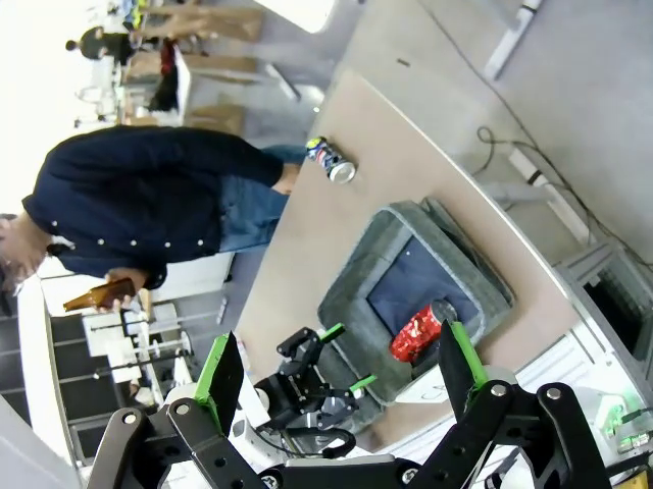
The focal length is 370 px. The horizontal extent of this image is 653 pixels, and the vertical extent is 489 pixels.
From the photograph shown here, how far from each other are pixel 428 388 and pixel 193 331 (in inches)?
197.47

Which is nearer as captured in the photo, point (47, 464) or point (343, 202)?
point (343, 202)

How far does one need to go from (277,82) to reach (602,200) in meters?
2.183

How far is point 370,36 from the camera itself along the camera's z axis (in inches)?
66.48

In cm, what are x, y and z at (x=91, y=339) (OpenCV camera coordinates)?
(-371.7, 140.7, 493.5)

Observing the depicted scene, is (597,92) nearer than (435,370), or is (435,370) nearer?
(435,370)

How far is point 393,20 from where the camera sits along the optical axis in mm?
1551

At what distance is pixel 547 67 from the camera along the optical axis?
3.399ft

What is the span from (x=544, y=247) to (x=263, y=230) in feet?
3.109

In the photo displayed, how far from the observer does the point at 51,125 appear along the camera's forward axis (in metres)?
3.649

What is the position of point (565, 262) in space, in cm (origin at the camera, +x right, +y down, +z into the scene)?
(44.9, 2.2, 59.9)

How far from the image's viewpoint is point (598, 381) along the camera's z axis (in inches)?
18.15

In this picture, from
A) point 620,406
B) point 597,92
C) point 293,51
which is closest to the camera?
point 620,406

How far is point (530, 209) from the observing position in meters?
1.155

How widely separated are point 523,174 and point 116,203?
4.256ft

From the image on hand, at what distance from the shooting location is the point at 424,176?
1.861 feet

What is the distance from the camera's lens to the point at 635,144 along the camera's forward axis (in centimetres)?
84.2

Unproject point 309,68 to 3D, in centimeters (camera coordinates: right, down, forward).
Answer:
(-10.7, -113.6, 212.9)

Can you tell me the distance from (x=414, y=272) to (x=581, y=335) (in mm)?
308

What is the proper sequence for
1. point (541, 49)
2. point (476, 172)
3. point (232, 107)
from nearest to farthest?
point (541, 49) < point (476, 172) < point (232, 107)

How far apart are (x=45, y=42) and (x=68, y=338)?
15.326 feet

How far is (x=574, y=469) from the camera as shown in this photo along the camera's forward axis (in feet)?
0.199

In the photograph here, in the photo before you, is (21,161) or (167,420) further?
(21,161)
